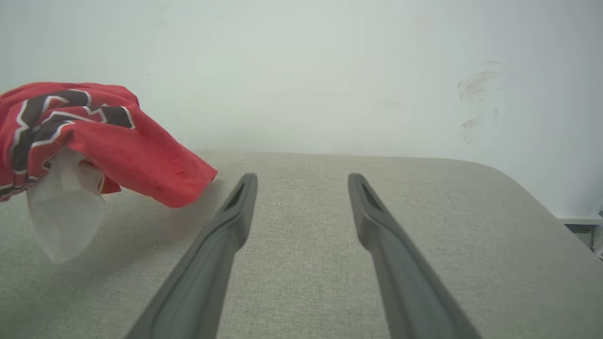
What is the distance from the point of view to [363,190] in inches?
3.63

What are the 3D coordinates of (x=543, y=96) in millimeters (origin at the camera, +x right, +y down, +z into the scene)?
(573, -165, 512)

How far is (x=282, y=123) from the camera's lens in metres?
0.62

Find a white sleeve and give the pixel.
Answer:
(66,212)

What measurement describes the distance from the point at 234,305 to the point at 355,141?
1.641 ft

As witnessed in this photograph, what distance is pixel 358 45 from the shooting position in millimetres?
508

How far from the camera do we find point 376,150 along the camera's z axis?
62.6cm

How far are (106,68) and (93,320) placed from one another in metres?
0.65

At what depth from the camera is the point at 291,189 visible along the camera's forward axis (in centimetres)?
35.4

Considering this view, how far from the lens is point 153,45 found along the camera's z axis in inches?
21.69

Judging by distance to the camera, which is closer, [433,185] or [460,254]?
[460,254]

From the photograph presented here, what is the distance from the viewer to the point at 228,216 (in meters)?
0.08

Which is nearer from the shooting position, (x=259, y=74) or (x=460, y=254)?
(x=460, y=254)

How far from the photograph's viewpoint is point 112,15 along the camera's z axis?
52.3 centimetres

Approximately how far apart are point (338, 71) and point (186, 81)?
0.38m

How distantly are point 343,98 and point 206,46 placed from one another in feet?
1.15

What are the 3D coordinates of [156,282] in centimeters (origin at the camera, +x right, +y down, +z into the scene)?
(-14.6, 11.8, 22.9)

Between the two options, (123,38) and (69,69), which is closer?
(123,38)
